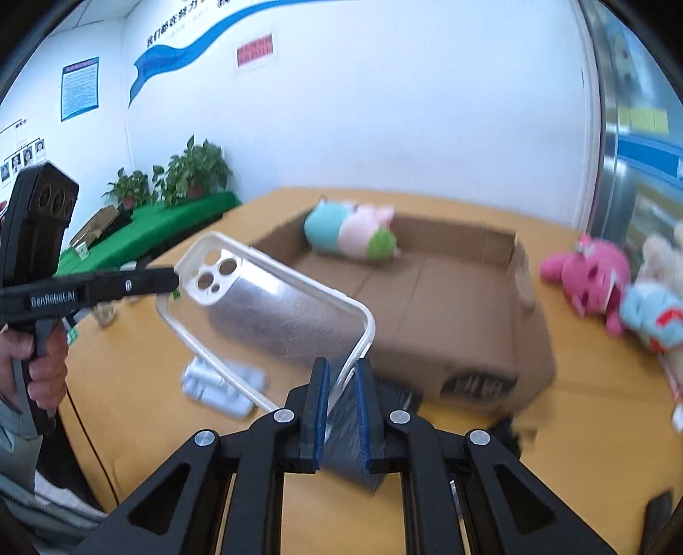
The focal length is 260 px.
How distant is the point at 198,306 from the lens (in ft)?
0.536

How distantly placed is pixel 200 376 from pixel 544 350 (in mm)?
386

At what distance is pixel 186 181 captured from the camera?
1.015m

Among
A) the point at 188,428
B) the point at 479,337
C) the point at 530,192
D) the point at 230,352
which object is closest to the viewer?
the point at 230,352

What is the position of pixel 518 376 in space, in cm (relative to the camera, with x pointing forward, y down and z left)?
(18.6, 7.0, -15.6)

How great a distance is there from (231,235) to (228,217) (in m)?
0.218

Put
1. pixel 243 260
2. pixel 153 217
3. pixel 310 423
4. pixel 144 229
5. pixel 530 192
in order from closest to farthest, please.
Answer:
1. pixel 310 423
2. pixel 243 260
3. pixel 530 192
4. pixel 144 229
5. pixel 153 217

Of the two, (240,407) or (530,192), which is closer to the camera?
(240,407)

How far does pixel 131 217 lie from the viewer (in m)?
1.265

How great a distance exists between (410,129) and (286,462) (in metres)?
1.011

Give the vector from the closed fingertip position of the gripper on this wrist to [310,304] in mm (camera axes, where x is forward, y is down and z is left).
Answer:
(22, -32, 19)

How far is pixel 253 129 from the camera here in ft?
3.346

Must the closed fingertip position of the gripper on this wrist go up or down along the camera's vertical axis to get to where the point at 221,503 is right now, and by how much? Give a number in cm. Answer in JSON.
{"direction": "down", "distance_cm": 2.0}

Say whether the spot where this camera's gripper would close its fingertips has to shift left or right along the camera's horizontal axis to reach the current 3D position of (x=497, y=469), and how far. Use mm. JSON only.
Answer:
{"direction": "right", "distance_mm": 41}

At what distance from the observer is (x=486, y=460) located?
0.052m

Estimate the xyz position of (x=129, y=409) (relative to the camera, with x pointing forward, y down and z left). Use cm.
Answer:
(24.5, 15.3, 28.8)

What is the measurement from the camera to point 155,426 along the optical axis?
23.1 cm

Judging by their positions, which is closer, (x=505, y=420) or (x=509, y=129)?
(x=505, y=420)

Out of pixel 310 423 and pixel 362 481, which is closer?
pixel 310 423

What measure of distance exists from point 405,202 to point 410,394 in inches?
29.41

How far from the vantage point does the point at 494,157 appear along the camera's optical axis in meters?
0.712

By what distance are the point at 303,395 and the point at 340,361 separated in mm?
47

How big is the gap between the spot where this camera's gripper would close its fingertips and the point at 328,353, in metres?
0.013

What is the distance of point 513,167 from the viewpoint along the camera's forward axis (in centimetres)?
70.0

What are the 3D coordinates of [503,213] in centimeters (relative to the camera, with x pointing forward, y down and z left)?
(75.7, -29.0, -56.3)

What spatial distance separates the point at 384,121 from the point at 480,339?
2.819ft

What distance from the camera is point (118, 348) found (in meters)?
0.340
